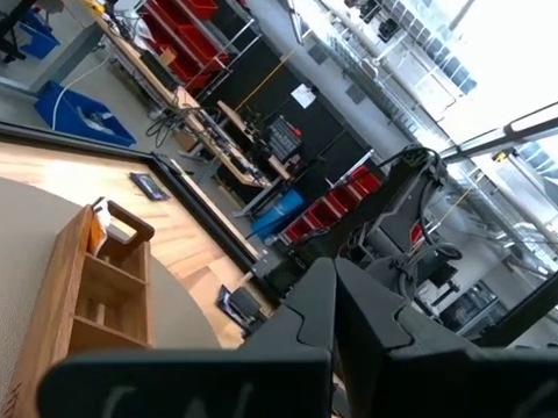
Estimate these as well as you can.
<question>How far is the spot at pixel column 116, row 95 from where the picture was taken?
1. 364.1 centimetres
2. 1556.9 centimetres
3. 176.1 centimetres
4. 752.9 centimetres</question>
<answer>1</answer>
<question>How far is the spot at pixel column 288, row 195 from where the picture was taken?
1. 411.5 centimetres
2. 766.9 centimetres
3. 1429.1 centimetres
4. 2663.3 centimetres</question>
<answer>1</answer>
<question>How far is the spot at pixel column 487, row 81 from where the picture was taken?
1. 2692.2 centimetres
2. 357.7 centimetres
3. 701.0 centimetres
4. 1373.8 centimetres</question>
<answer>2</answer>
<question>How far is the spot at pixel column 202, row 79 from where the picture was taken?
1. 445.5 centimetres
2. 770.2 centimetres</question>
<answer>1</answer>
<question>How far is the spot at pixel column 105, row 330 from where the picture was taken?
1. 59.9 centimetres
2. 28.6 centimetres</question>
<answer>2</answer>
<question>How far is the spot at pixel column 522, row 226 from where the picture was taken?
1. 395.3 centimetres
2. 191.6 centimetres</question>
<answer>1</answer>
